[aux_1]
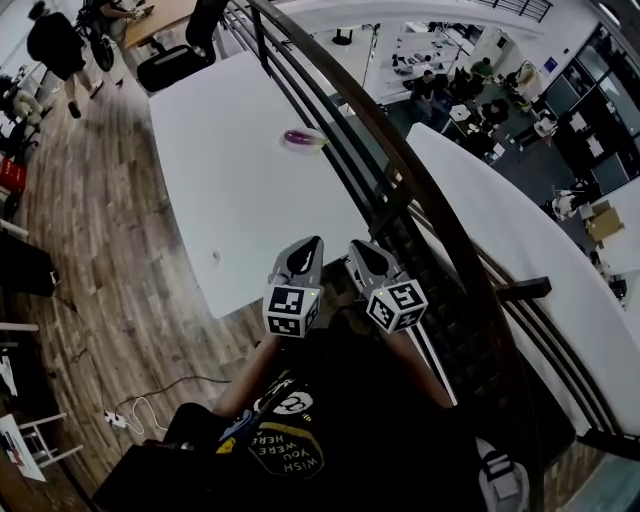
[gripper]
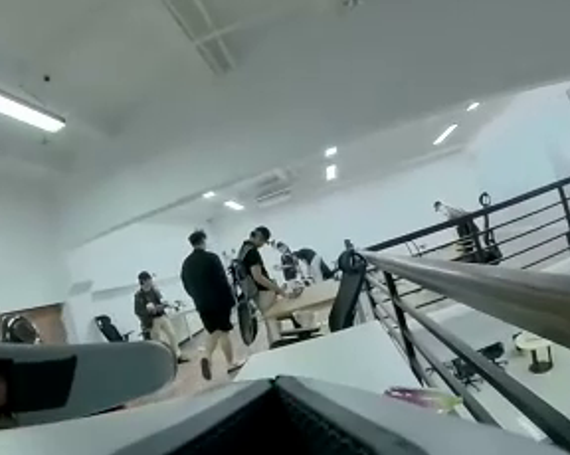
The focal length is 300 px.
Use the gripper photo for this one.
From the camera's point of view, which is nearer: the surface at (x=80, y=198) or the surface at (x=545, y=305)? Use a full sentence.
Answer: Of the surface at (x=80, y=198) and the surface at (x=545, y=305), nearest the camera position is the surface at (x=545, y=305).
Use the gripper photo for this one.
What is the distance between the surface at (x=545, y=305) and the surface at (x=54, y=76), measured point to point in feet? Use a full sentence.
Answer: Measured in 3D, the distance from the surface at (x=545, y=305) to the surface at (x=54, y=76) is 11.6 feet.
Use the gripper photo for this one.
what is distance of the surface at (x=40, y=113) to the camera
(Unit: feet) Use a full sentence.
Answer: From the lens, the surface at (x=40, y=113) is about 6.6 feet away.
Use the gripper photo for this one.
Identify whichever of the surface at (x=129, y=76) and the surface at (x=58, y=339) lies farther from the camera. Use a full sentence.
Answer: Of the two, the surface at (x=129, y=76) and the surface at (x=58, y=339), the farther is the surface at (x=58, y=339).
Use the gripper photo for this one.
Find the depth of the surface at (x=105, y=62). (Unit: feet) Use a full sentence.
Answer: The surface at (x=105, y=62) lies at roughly 7.9 feet from the camera.
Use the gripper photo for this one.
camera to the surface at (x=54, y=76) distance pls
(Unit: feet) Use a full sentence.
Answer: As far as I can tell, the surface at (x=54, y=76) is 7.4 feet from the camera.
